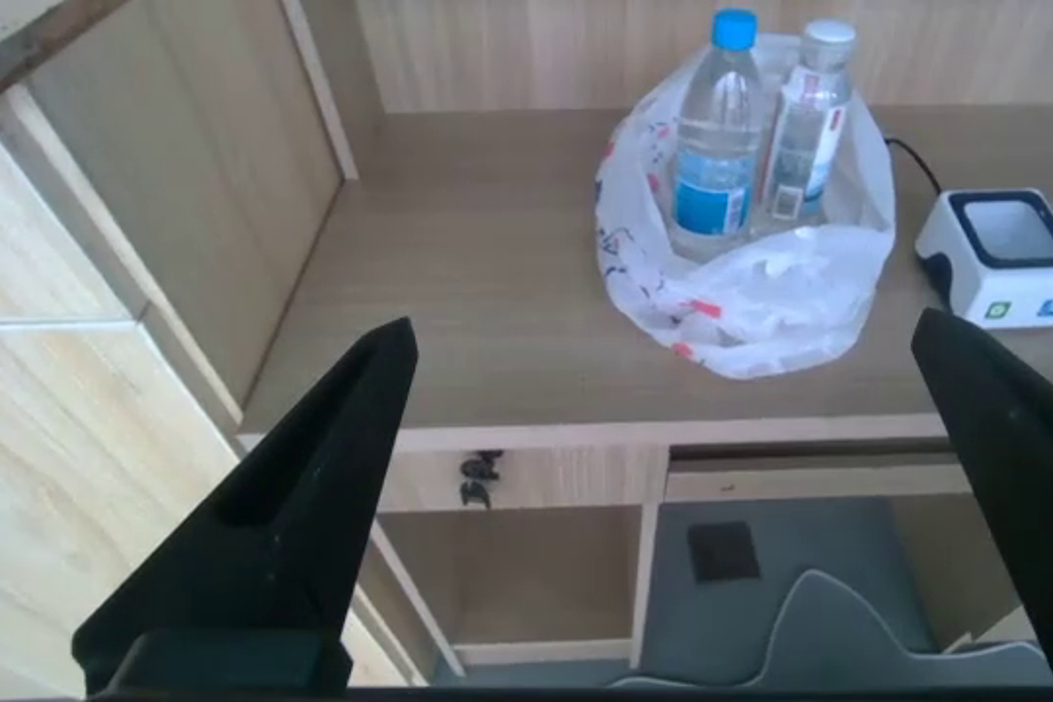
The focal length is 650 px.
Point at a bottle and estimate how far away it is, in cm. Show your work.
Location: (722, 108)
Edges: (679, 131), (759, 139)
Size in pixels = sqrt((759 - 679)^2 + (139 - 131)^2) = 80 px
Real size ≈ 5.9 cm
Depth = focal length * real size / size in pixels = 650 * 5.9 / 80 = 47.9 cm
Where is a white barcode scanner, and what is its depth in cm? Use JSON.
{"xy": [1007, 272], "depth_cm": 50.5}
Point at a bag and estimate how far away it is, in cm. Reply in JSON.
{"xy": [755, 312], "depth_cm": 43.7}
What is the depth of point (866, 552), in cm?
112.3
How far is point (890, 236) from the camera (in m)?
0.480
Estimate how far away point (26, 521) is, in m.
0.532
